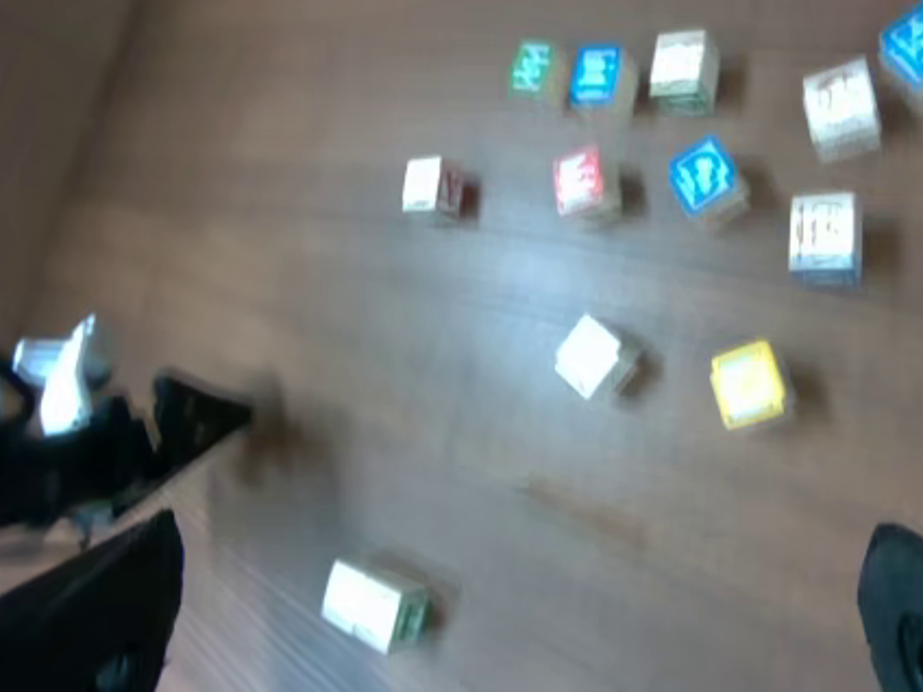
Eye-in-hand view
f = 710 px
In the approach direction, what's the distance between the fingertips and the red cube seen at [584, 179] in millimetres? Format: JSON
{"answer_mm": 342}
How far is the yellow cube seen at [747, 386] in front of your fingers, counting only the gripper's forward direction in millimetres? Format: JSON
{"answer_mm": 223}
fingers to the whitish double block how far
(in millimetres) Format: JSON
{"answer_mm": 376}
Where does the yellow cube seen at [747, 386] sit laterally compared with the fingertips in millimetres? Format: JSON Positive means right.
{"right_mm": 108}
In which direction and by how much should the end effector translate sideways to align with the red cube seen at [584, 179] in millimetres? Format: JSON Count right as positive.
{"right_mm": 35}
